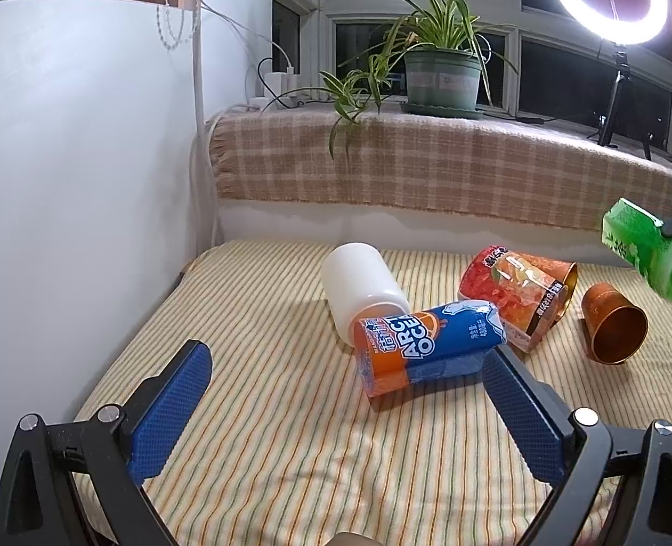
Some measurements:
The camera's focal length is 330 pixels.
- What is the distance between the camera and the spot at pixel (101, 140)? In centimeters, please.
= 28.0
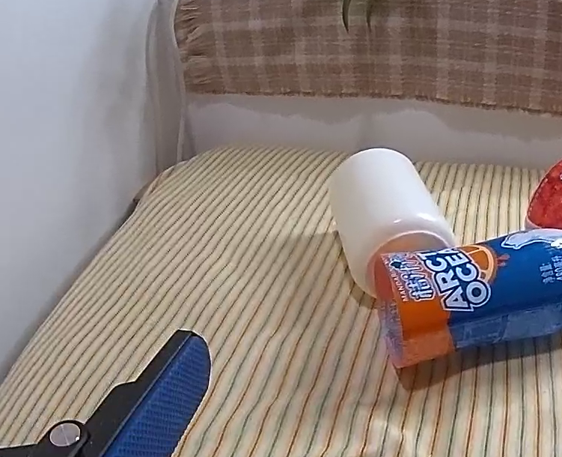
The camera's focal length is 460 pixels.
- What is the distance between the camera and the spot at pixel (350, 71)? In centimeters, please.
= 45.2
